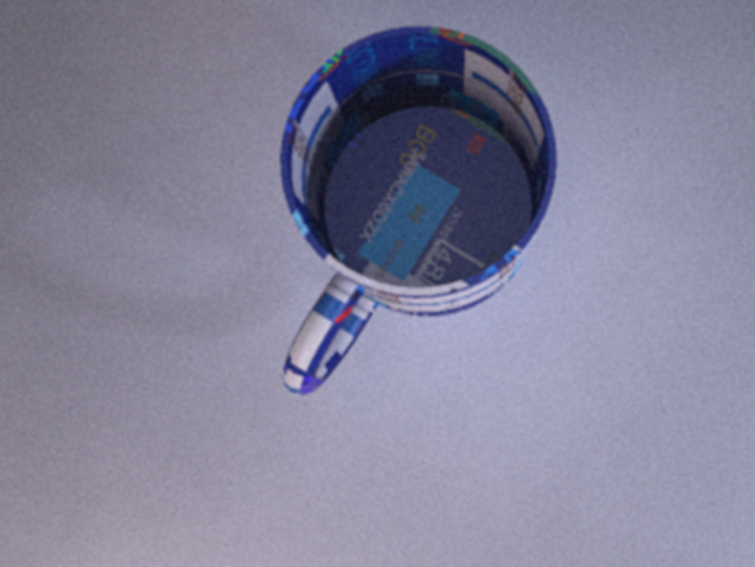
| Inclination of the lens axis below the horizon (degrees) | 81 |
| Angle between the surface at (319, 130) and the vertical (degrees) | 1 |
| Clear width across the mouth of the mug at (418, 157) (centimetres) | 7.4 |
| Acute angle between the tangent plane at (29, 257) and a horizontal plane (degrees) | 0 |
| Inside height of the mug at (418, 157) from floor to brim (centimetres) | 6.7 |
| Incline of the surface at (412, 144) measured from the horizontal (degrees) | 0 |
